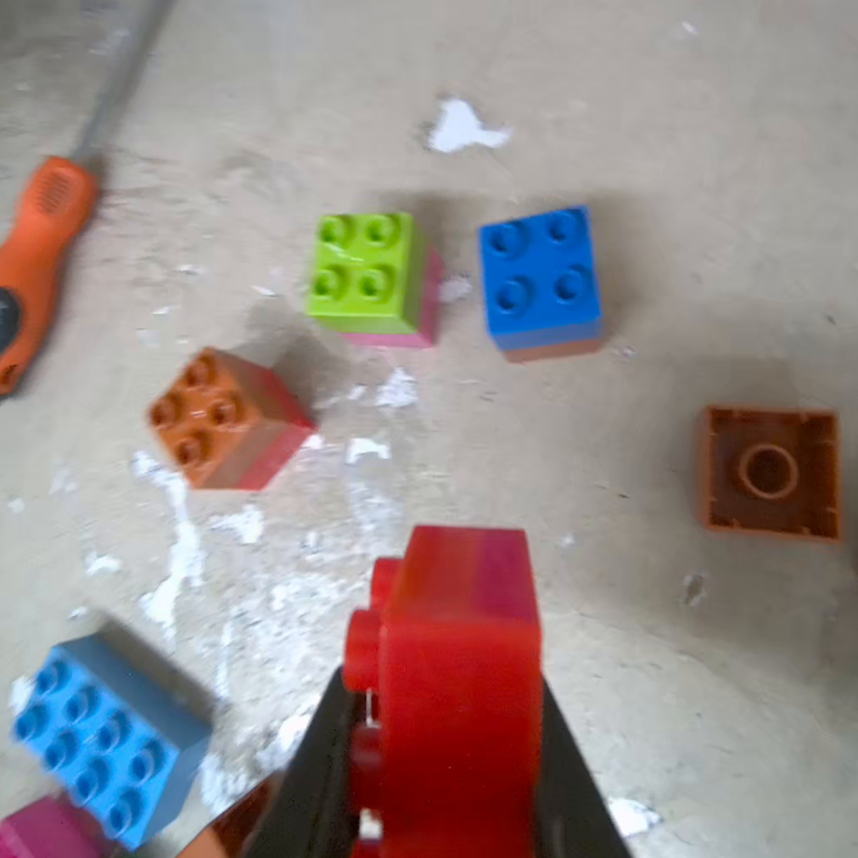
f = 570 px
Give me a length estimate for the blue cube at (112, 734). (Unit: mm)
65 millimetres
Please report the distance between the lens and the blue cube at (112, 734). (Unit: mm)
193 millimetres
